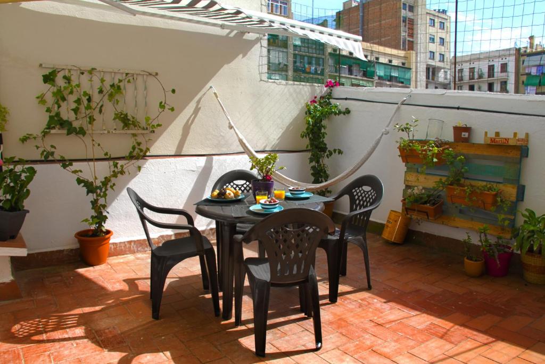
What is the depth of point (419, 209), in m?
3.930
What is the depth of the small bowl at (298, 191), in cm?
317.4
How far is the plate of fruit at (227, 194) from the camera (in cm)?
301.6
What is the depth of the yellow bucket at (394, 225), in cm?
430.1
